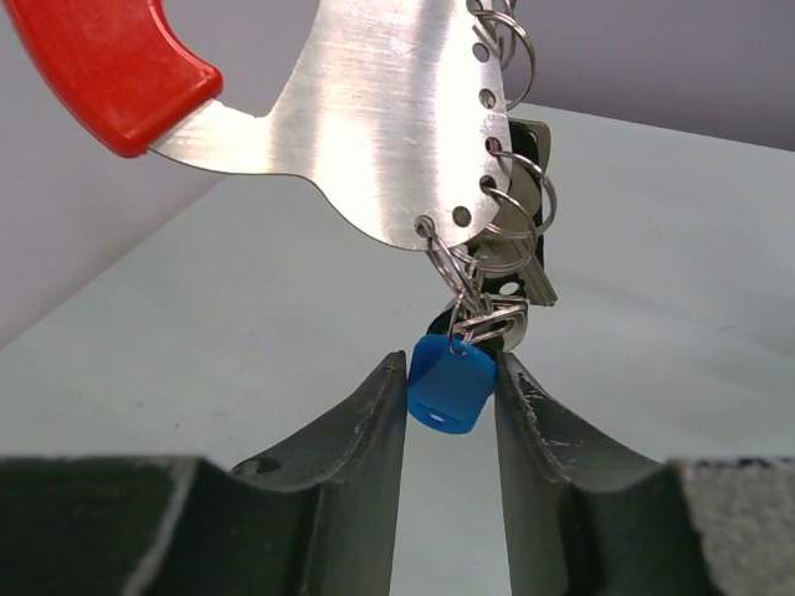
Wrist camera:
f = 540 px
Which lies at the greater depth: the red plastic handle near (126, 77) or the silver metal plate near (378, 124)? silver metal plate
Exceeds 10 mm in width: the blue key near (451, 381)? Yes.
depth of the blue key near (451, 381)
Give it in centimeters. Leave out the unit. 13.6
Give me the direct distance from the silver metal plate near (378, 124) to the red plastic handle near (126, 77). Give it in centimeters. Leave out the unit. 4.5
